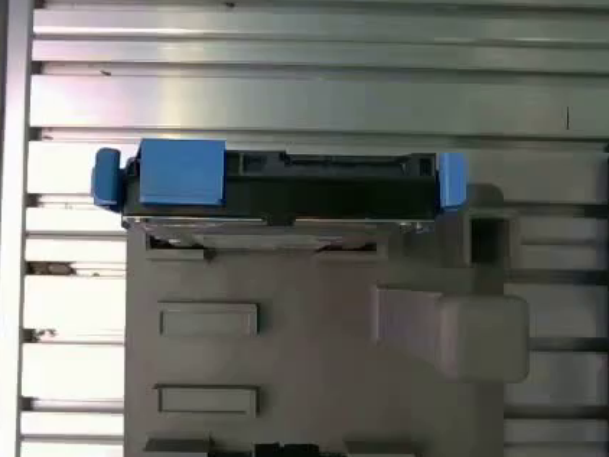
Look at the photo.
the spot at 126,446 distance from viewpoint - 311 mm
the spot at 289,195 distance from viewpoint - 183 mm
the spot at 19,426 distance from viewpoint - 315 mm
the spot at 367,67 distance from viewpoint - 350 mm
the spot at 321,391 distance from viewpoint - 324 mm
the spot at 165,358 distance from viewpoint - 316 mm
